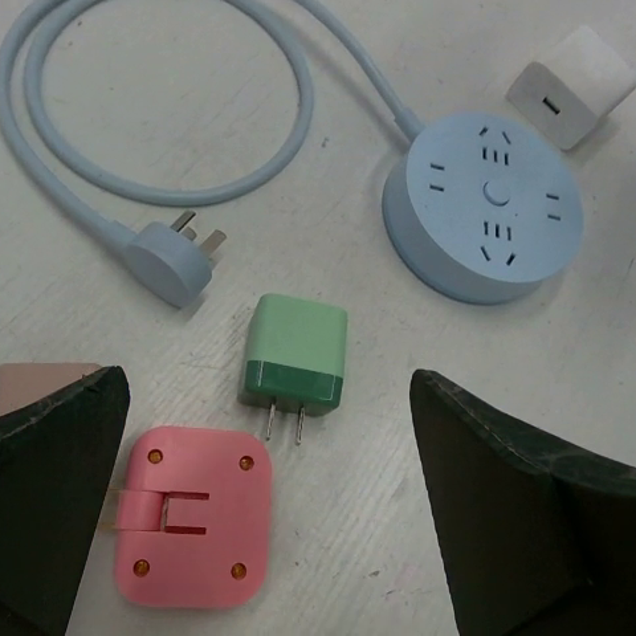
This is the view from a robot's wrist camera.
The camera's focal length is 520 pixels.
Q1. Is the white adapter at pixel (482, 199) inside a full-height crop that spans from the image's left edge to the gripper?
A1. no

Q2. Sweeping across the picture rightward, which of the pink adapter at pixel (194, 516) or the white adapter at pixel (482, 199) gets touched first?
A2. the pink adapter

Q3. Viewed upside down, would the white adapter at pixel (482, 199) look higher in the photo than the pink adapter at pixel (194, 516)?
A3. no

Q4. Ranking the objects by how close they appear to the image's bottom edge, closest first, does the white adapter at pixel (482, 199) rank above the pink adapter at pixel (194, 516)?
A4. no

